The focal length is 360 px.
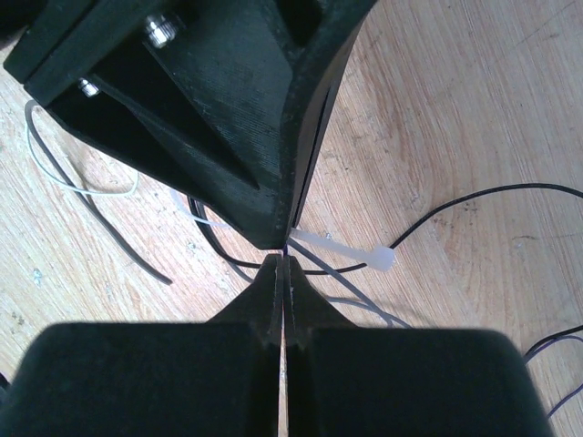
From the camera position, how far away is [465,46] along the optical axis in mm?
198

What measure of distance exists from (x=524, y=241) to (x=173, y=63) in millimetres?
238

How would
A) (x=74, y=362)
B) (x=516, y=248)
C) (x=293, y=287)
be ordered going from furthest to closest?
(x=516, y=248) → (x=293, y=287) → (x=74, y=362)

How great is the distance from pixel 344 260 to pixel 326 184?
0.05 metres

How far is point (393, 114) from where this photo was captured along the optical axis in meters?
0.21

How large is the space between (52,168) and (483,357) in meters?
0.26

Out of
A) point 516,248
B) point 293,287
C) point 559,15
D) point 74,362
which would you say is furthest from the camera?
point 516,248

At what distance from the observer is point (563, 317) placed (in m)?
0.24

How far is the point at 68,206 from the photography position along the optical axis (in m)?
0.23

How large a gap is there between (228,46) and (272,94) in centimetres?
1.1

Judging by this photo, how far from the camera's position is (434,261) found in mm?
234

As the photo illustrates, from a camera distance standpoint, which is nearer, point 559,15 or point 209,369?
point 209,369

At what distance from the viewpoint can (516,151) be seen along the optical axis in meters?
0.21

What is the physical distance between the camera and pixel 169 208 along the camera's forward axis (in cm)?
22.8

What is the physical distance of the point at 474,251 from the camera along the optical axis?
0.760ft

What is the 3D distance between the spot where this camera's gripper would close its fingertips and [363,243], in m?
0.10

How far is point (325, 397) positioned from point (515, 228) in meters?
0.24

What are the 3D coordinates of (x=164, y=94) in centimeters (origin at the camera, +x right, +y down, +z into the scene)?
(-2.8, -2.8, 7.8)

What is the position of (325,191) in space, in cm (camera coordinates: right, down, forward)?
(2.0, -1.8, 22.3)

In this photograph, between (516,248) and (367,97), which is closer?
(367,97)

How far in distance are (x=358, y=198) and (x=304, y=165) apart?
138mm

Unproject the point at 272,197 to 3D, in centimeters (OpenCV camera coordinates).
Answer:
(-0.6, -0.6, 9.8)

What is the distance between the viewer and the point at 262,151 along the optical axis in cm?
8.4

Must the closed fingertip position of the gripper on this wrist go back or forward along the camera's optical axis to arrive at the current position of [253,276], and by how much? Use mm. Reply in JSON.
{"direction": "forward", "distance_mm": 92}

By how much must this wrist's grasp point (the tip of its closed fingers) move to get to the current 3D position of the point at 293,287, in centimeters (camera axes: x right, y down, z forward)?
(0.6, 0.1, -4.5)

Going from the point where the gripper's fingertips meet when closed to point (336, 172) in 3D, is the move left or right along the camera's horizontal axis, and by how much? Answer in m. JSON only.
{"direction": "right", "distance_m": 0.032}

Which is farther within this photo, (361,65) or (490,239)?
(490,239)
